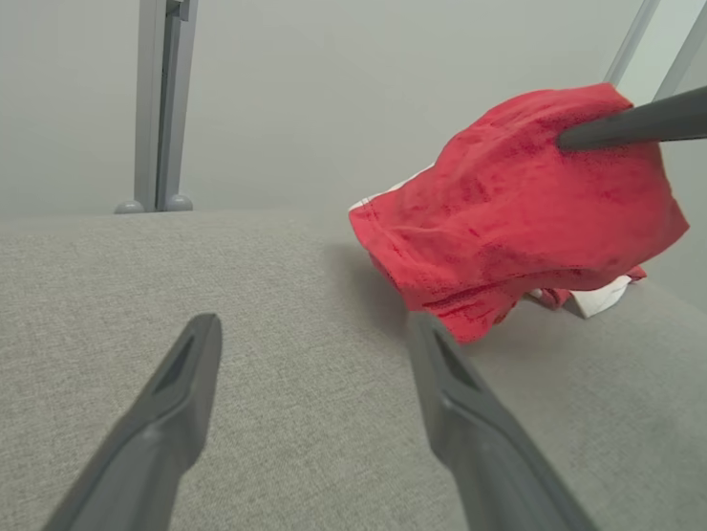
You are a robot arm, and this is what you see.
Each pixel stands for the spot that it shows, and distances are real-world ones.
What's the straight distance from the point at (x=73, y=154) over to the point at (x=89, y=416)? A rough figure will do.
~0.48 meters

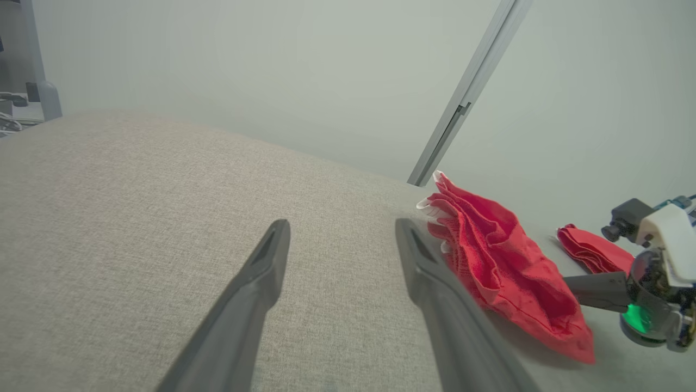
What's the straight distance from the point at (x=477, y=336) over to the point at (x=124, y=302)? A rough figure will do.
~0.20 meters

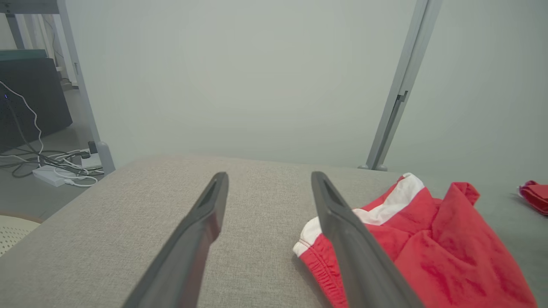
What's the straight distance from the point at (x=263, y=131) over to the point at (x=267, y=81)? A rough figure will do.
~0.16 meters

